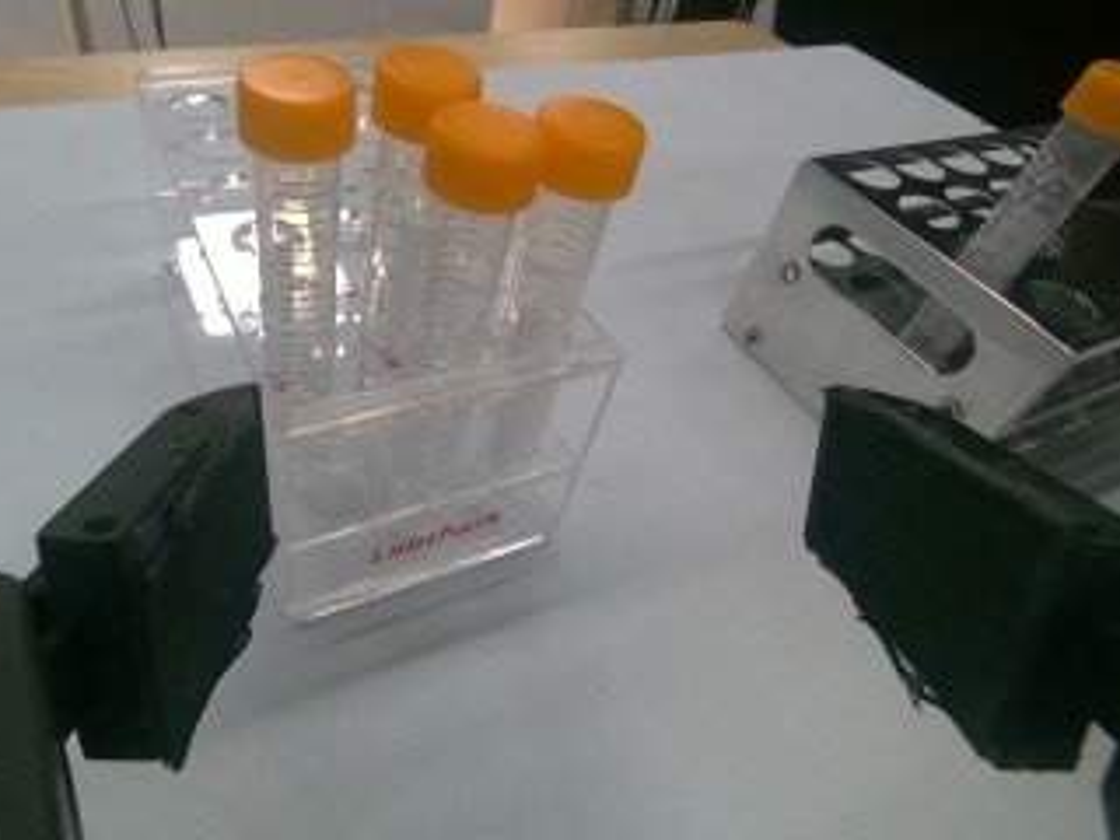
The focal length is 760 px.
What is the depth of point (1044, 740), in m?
0.07
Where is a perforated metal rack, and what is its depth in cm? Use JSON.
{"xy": [1072, 355], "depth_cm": 19.6}
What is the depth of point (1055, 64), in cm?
94.6
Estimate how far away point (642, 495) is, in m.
0.24
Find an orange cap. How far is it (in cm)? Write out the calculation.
Location: (295, 89)
Endpoints: (239, 108), (355, 108)
Span in the image = 355 − 239 = 116 px
Physical span ≈ 2.0 cm
Depth = focal length × physical span / span in the image = 760 × 2.0 / 116 = 13.1 cm
